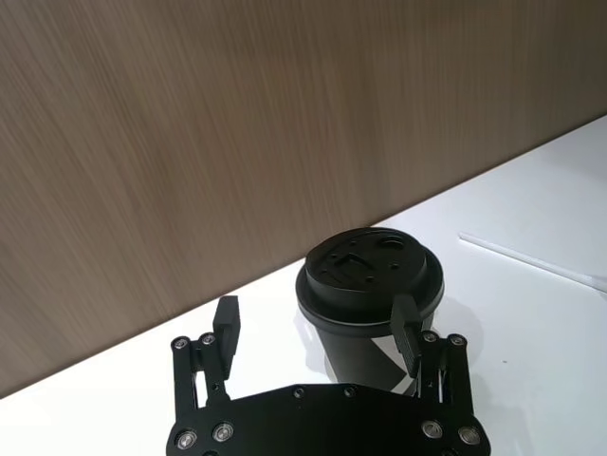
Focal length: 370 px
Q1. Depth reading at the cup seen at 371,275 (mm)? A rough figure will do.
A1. 202mm.

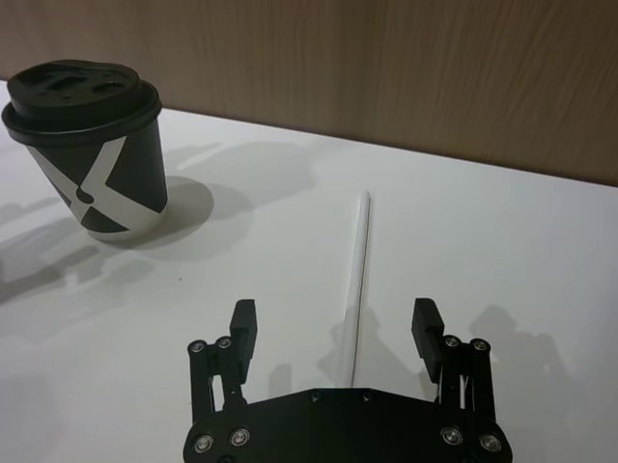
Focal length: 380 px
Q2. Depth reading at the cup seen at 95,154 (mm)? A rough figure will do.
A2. 223mm.

